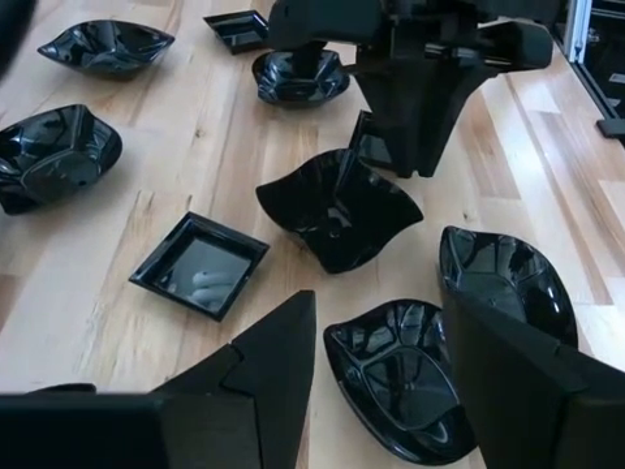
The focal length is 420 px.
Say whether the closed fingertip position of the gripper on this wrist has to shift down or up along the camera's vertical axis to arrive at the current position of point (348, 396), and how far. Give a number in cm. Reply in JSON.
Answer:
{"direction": "down", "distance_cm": 6.6}

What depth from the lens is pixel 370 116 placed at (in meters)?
0.376

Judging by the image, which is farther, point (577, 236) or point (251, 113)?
point (251, 113)

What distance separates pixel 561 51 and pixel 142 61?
503mm

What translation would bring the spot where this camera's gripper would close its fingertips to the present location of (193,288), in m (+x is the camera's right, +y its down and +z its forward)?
(-0.092, 0.013, 0.159)

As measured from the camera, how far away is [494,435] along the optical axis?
76 millimetres

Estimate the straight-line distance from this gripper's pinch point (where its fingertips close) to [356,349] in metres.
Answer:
0.134

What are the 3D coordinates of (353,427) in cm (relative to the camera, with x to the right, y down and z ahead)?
(2.3, 10.6, 22.8)

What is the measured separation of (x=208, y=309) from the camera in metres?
0.258

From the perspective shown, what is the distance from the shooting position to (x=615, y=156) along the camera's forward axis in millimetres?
398

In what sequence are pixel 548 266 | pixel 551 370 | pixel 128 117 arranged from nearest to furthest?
1. pixel 551 370
2. pixel 548 266
3. pixel 128 117

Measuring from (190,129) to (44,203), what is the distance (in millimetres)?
126

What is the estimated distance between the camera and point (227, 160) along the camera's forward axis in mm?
348

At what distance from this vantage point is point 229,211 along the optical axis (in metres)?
0.315

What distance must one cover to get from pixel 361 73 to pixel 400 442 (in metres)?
0.219

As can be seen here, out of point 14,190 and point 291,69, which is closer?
point 14,190

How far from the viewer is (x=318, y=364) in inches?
9.80

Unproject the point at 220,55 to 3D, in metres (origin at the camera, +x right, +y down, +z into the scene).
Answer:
(-0.094, -0.184, 0.442)

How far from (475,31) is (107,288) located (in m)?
0.279

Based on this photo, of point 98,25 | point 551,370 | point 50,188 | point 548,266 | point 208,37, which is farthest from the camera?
point 208,37

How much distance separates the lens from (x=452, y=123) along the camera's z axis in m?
0.275

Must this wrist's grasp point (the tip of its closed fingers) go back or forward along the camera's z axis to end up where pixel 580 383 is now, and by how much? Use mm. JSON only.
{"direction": "back", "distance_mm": 51}

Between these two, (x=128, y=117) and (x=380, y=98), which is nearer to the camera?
(x=380, y=98)

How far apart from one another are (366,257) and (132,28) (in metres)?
0.311

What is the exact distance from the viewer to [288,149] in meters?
0.362

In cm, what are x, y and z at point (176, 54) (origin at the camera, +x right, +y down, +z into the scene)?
(-13.6, -18.2, 43.6)
